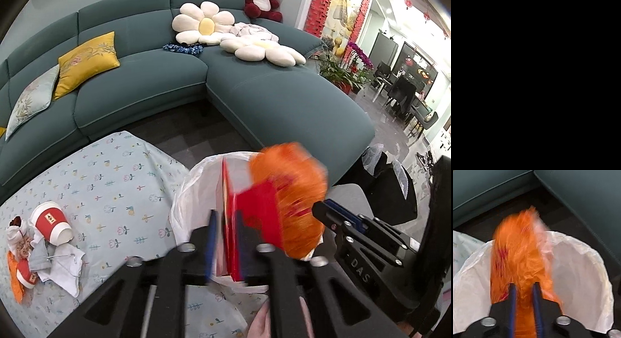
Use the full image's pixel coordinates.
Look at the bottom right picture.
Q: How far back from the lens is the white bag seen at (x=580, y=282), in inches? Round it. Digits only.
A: 13
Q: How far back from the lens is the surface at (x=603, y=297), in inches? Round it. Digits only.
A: 9
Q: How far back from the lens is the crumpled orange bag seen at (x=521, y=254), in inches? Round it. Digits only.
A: 5
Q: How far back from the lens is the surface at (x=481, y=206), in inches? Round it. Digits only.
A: 35
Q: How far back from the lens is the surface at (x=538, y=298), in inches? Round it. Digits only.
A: 4
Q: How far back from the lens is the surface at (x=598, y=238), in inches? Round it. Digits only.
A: 19
